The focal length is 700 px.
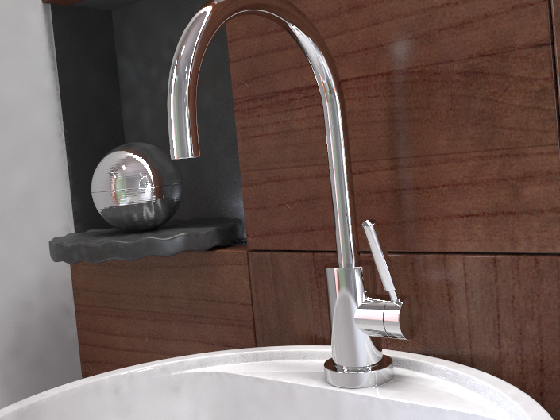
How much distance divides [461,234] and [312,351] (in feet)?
0.58

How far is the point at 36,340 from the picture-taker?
0.88 meters

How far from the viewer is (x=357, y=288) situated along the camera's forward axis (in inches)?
22.2

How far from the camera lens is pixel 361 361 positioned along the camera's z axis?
0.57m

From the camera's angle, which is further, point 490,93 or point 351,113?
point 351,113

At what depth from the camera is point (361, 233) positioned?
0.63m

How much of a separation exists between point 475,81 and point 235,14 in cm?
20

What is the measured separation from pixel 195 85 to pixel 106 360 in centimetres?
55

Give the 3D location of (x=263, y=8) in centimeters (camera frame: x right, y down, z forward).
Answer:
(-1, -14, 50)

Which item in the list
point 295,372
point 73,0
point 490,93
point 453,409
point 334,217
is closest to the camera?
point 453,409

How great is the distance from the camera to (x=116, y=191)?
75 centimetres

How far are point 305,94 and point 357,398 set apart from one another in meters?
0.27

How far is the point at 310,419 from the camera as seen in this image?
0.58 meters

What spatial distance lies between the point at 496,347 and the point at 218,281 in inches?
11.9

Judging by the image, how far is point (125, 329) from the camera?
858mm

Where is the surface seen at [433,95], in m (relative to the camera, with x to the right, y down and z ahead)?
(0.12, -0.09, 0.57)

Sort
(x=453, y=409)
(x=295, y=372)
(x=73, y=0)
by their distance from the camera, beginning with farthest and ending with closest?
(x=73, y=0) > (x=295, y=372) > (x=453, y=409)

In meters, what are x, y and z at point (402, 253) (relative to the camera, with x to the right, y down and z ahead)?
(0.10, 0.04, 0.61)

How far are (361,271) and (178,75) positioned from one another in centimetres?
23

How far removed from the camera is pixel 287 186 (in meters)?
0.68

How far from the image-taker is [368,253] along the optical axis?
2.06ft

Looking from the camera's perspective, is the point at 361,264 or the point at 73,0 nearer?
the point at 361,264
